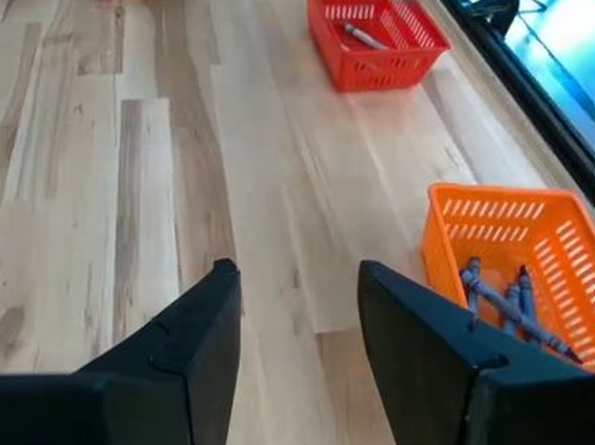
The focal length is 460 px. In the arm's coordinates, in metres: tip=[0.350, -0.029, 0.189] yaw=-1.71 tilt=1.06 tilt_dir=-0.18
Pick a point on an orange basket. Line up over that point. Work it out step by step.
Orange basket: pixel (513, 227)
Going straight down, the gripper lands: below the image
Error right in the image ≈ 0.193 m
Error up in the image ≈ 0.153 m
Image right, in the arm's axes = (cos(yaw), sin(yaw)) = (cos(-1.71), sin(-1.71)) = (-0.139, -0.990)
Image up, in the arm's axes = (-sin(yaw), cos(yaw)) = (0.990, -0.139)
Move = error right × image right + error up × image up = 0.193 × (-0.139, -0.990) + 0.153 × (0.990, -0.139) = (0.125, -0.212) m
Goal = tip + move = (0.350, -0.029) + (0.125, -0.212) = (0.475, -0.241) m
Distance to move = √(0.125² + (-0.212)²) = 0.246 m
Lined up before moving (within 0.02 m)? 0.246 ≥ 0.02, so no
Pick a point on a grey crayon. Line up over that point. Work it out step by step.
Grey crayon: pixel (506, 309)
Going straight down, the gripper lands: below the image
Error right in the image ≈ 0.170 m
Error up in the image ≈ 0.089 m
Image right, in the arm's axes = (cos(yaw), sin(yaw)) = (cos(-1.71), sin(-1.71)) = (-0.139, -0.990)
Image up, in the arm's axes = (-sin(yaw), cos(yaw)) = (0.990, -0.139)
Move = error right × image right + error up × image up = 0.170 × (-0.139, -0.990) + 0.089 × (0.990, -0.139) = (0.064, -0.181) m
Goal = tip + move = (0.350, -0.029) + (0.064, -0.181) = (0.414, -0.210) m
Distance to move = √(0.064² + (-0.181)²) = 0.192 m
Lined up before moving (within 0.02 m)? 0.192 ≥ 0.02, so no
